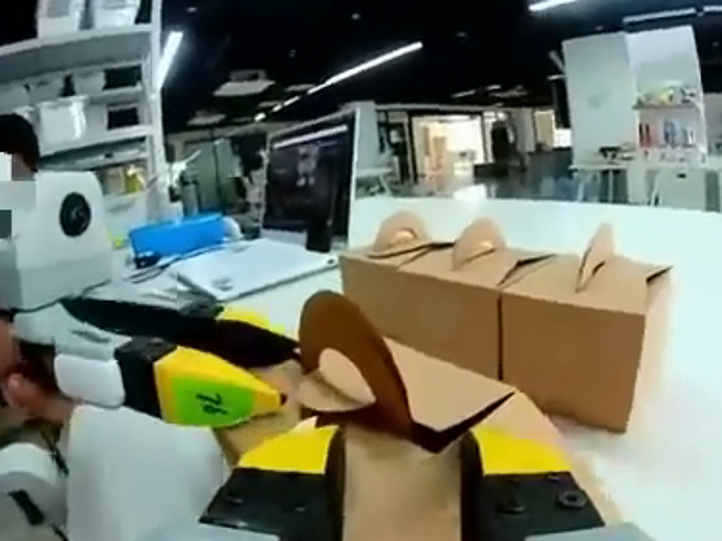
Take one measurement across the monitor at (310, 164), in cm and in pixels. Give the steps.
Real size ≈ 22.7 cm
Opposite edges: (305, 237), (314, 122)
Size in the image = √((314 - 305)² + (237 - 122)²) = 115 px
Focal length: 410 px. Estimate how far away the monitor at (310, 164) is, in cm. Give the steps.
Depth = focal length × real size / size in the image = 410 × 22.7 / 115 = 80.9 cm
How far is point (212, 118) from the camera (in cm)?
515.8
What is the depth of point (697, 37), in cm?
367.3
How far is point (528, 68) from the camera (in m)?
4.899
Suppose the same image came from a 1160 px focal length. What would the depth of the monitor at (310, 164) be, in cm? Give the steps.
Depth = focal length × real size / size in the image = 1160 × 22.7 / 115 = 229.0 cm
